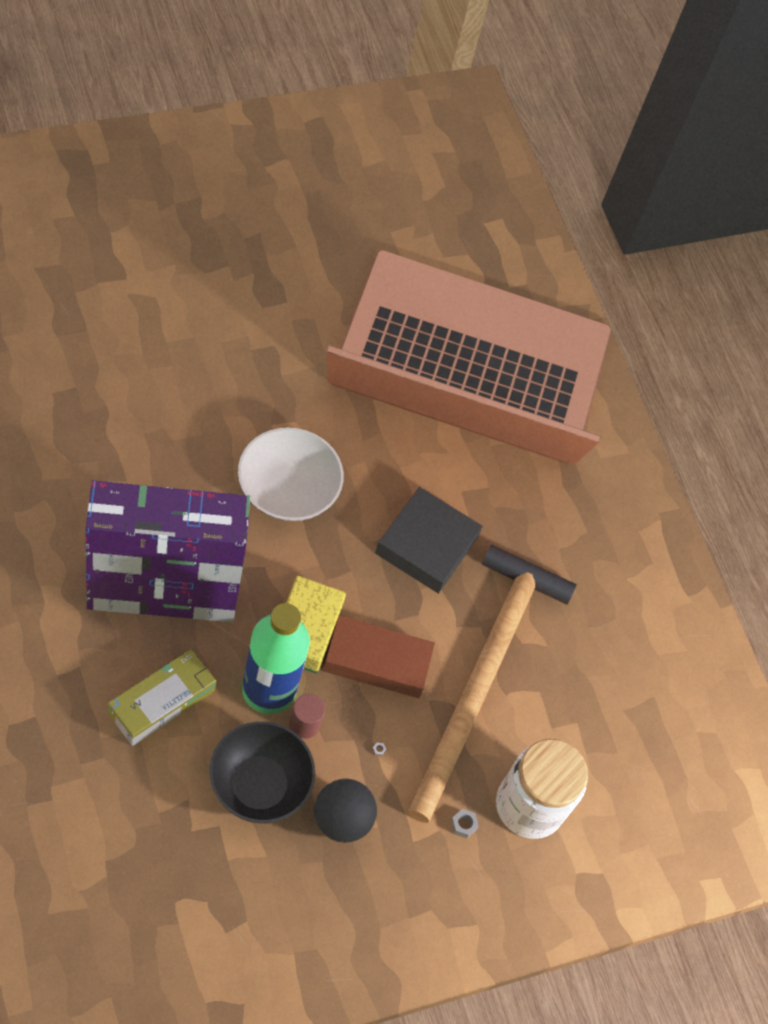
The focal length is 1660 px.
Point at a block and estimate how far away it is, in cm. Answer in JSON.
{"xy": [379, 657], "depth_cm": 184.1}
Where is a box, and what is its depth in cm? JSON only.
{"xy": [164, 550], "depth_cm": 171.4}
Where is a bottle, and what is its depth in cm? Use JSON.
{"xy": [275, 660], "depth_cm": 170.1}
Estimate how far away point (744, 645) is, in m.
1.951
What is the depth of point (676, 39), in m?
2.739
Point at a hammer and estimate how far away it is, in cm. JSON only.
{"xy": [486, 668], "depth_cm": 185.9}
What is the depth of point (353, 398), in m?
2.031
